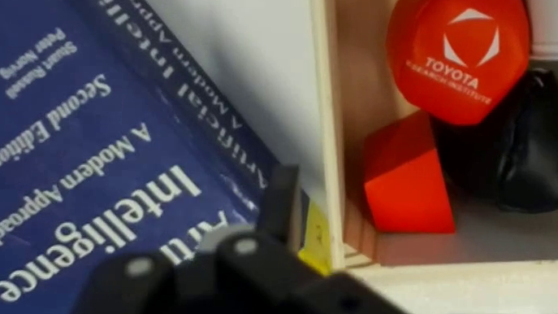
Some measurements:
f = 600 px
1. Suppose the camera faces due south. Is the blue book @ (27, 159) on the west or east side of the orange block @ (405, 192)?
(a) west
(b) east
(b)
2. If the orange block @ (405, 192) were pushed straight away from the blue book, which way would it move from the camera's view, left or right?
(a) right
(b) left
(a)
